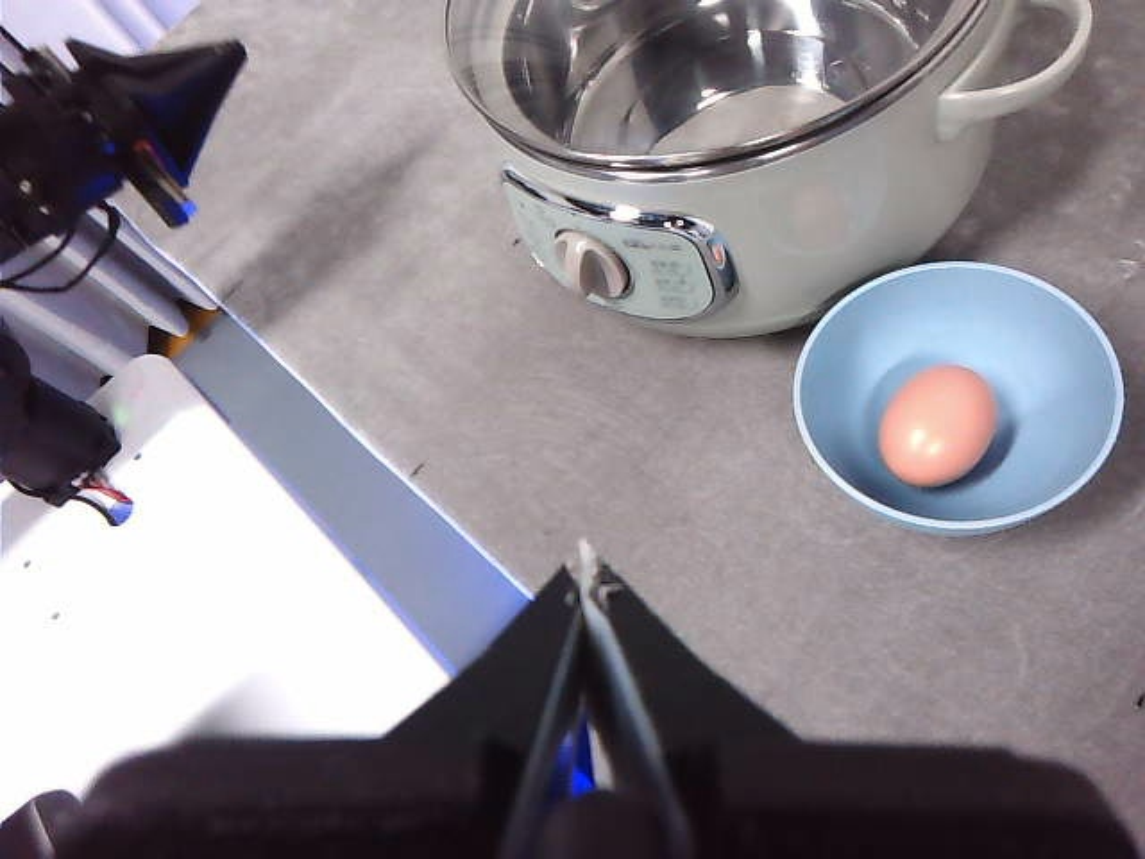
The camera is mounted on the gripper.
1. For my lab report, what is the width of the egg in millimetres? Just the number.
55
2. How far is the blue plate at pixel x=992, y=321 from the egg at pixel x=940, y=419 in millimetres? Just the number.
57
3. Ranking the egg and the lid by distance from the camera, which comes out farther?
lid
